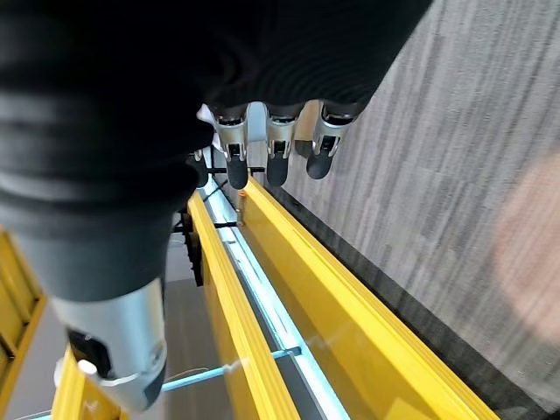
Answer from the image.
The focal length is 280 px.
**Question:** am i right that the spot at pixel (440, 129) is further from camera than the spot at pixel (351, 38)
Format: JSON
**Answer:** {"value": true}

**Question:** How much further from the camera does the spot at pixel (456, 105) appear to be than the spot at pixel (222, 97), in cm? Format: JSON
**Answer:** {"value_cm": 48.6}

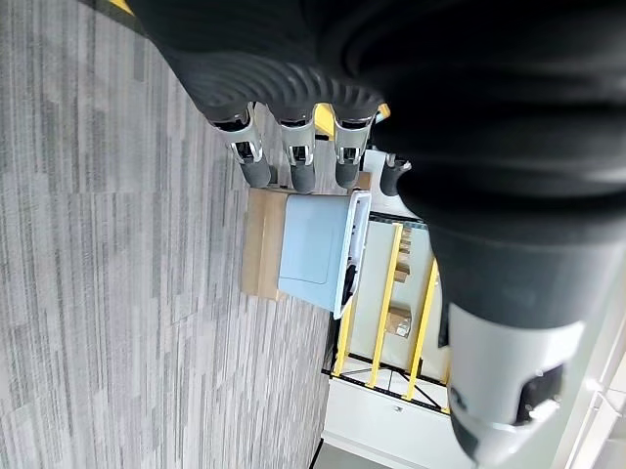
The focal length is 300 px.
**Question:** am i right that the spot at pixel (73, 40) is further from camera than the spot at pixel (479, 291)
Format: JSON
**Answer:** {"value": true}

**Question:** How much further from the camera does the spot at pixel (213, 435) appear to be than the spot at pixel (257, 160), in cm? Format: JSON
**Answer:** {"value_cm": 103.8}

